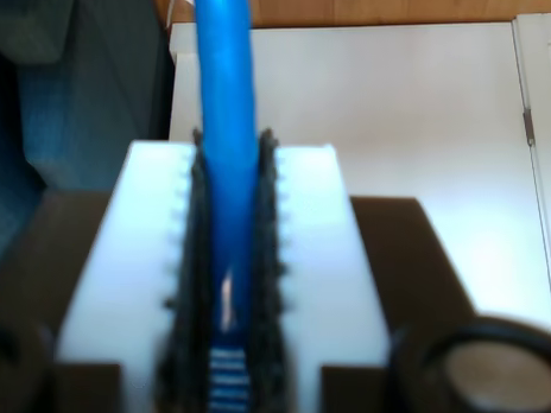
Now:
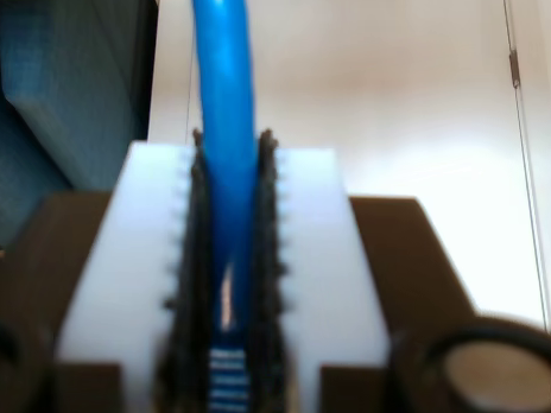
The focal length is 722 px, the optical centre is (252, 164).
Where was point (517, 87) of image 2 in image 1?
[531, 145]
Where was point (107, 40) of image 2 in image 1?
[125, 101]
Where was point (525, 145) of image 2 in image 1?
[541, 204]
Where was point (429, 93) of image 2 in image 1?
[443, 150]
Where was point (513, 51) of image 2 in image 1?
[527, 109]
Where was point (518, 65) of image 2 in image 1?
[532, 123]
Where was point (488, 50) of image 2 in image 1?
[502, 108]
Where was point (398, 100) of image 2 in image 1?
[412, 157]
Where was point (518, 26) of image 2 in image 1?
[531, 85]
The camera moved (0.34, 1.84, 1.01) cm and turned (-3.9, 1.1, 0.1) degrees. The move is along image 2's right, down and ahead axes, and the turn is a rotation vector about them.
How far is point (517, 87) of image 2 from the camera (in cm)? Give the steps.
Match in image 1: (531, 145)
Lens distortion: small
Corrected for the turn = (531, 145) rotated by (3.9, -1.1, -0.1) degrees = (516, 95)
Disparity in y = 95 − 87 = 8 px, too small to triangulate
Depth by eye ≈ 188.5 cm
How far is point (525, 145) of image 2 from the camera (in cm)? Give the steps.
Match in image 1: (541, 204)
Lens distortion: small
Corrected for the turn = (541, 204) rotated by (3.9, -1.1, -0.1) degrees = (525, 154)
Disparity in y = 154 − 145 = 9 px, too small to triangulate
Depth by eye ≈ 183.0 cm
